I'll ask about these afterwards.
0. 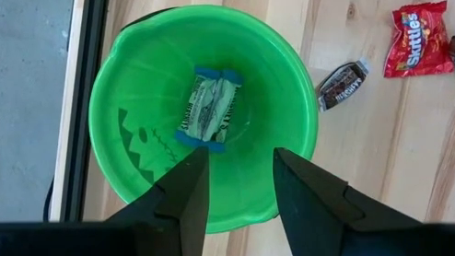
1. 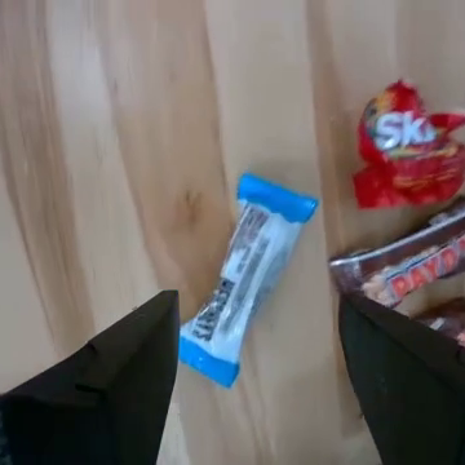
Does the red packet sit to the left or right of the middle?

Right

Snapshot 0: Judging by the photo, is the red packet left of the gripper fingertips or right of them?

Right

